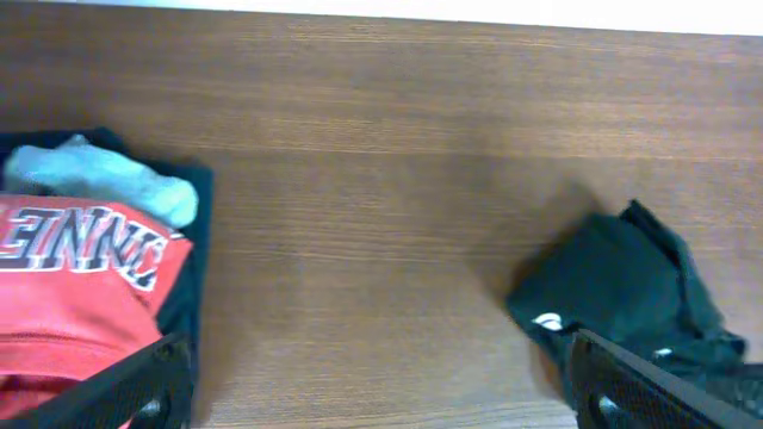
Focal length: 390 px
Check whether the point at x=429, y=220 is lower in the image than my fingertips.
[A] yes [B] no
[B]
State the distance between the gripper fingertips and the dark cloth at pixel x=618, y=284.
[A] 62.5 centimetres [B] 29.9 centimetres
[B]
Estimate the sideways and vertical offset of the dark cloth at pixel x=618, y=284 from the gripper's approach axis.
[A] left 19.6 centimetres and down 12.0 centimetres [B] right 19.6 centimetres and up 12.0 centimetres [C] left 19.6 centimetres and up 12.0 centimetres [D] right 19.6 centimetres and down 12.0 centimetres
[D]
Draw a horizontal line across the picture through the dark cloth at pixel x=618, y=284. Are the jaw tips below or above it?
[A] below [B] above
[A]
